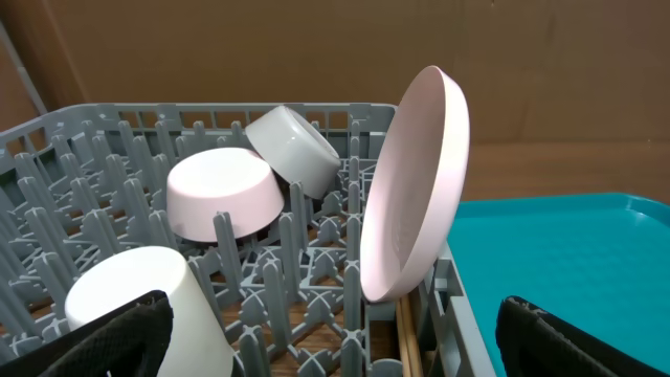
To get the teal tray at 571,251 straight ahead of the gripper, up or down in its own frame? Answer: Down
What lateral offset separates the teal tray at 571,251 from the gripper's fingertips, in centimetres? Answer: Right 24.8 cm
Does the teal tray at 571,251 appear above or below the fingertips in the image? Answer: Above
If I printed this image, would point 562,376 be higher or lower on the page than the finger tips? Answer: Lower
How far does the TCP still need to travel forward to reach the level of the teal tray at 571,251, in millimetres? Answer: 220 mm
